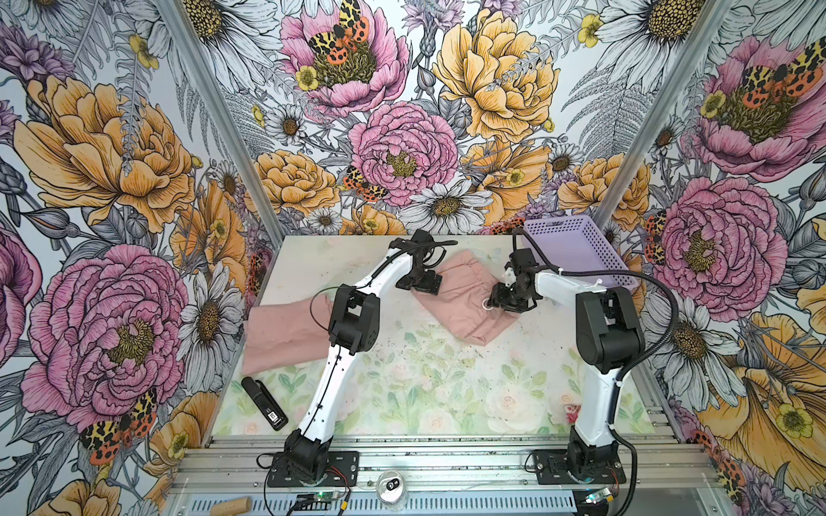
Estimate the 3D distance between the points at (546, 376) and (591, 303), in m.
0.412
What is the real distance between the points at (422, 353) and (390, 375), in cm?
10.8
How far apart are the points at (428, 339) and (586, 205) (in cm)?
74.9
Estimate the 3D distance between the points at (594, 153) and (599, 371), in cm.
73.7
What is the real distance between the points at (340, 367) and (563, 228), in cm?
96.6
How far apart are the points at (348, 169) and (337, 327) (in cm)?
58.2
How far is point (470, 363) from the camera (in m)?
0.925
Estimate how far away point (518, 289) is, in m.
0.874
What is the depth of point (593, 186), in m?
1.120
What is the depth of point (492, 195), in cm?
113.5
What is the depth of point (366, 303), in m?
0.663
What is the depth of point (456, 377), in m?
0.899
